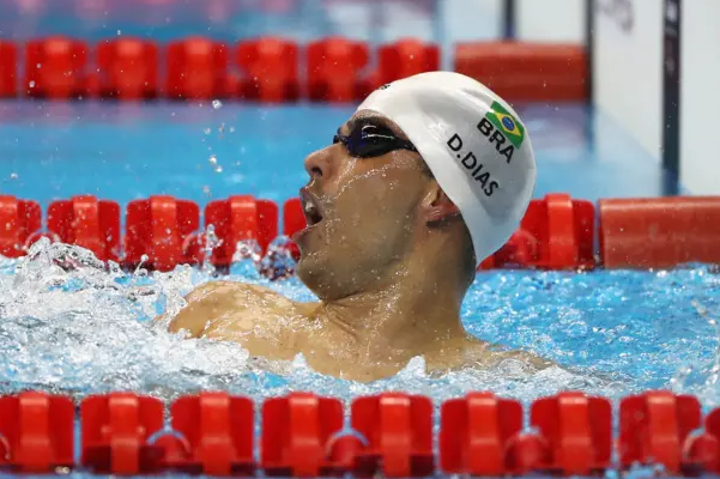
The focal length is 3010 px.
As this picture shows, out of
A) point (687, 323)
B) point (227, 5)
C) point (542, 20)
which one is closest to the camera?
point (687, 323)

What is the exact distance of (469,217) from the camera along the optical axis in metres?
5.84

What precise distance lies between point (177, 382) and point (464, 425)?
2.23ft

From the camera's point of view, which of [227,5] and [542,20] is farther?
[227,5]

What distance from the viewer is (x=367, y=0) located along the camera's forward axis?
1927cm

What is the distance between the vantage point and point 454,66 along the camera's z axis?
1301 cm

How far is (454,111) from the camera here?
592cm

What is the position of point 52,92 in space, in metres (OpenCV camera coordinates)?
(-1.34, -0.64, 13.15)

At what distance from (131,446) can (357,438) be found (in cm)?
43

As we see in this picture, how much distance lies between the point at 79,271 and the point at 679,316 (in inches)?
62.3

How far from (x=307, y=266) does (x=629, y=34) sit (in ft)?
19.9

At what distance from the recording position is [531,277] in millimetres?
8517

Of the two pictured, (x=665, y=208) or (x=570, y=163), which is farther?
(x=570, y=163)

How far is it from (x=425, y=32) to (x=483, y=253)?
10.7 meters

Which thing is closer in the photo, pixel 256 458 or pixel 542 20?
pixel 256 458

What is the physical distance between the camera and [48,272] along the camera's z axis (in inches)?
290

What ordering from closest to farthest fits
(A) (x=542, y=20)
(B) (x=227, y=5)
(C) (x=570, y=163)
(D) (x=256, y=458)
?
(D) (x=256, y=458) < (C) (x=570, y=163) < (A) (x=542, y=20) < (B) (x=227, y=5)

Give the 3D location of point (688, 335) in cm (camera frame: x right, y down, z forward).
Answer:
(81, 24, 744)

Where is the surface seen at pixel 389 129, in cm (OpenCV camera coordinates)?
(6, -22, 593)

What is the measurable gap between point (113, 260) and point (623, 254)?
4.81ft

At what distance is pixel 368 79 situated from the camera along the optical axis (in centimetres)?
1322

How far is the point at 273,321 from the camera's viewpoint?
6199 millimetres

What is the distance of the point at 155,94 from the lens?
13.2 meters
